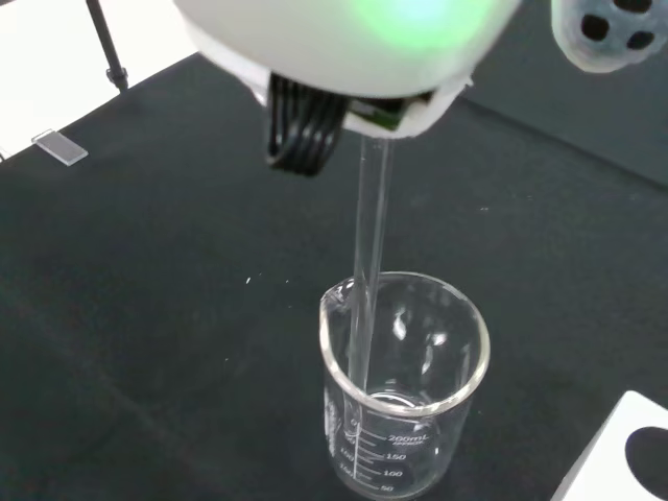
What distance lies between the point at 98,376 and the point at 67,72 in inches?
56.14

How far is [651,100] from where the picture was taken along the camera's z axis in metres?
0.542

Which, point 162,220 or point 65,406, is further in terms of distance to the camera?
point 162,220

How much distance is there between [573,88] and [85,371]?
446 mm

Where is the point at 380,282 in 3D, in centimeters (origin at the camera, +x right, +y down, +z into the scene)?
(2.0, 1.4, 28.6)

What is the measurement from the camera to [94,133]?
505 millimetres

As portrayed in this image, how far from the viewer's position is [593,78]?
0.563m

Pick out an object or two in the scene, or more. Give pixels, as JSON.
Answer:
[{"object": "rod", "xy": [366, 273]}, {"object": "beaker", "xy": [404, 385]}]

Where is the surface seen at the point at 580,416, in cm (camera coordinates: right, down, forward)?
(13.2, 9.0, 34.8)

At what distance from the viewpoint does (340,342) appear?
0.921 ft

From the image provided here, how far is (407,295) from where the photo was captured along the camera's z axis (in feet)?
0.944

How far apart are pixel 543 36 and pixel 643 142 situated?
16.5 centimetres

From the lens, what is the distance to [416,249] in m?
0.428

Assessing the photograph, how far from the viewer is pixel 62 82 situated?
5.104 feet

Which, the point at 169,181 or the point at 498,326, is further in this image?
the point at 169,181

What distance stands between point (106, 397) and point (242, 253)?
12.4 cm

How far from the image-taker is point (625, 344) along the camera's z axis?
1.243 feet

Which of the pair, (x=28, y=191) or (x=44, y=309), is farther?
(x=28, y=191)
